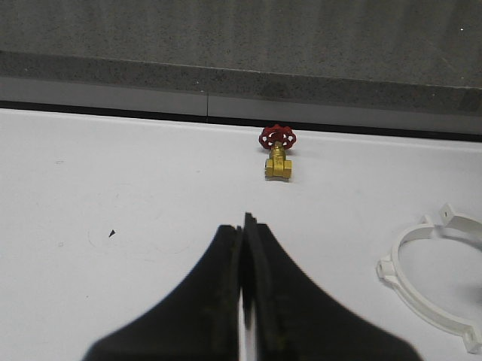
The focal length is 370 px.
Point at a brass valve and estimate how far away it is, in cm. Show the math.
Pixel: (276, 138)
Edge pixels: (275, 176), (278, 124)
Span in pixels = sqrt((278 - 275)**2 + (176 - 124)**2) = 52 px
True span ~ 7.4 cm
Distance = focal length * true span / span in pixels = 370 * 7.4 / 52 = 52.7 cm
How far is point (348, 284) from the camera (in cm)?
37.8
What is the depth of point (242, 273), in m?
0.112
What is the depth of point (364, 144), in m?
0.567
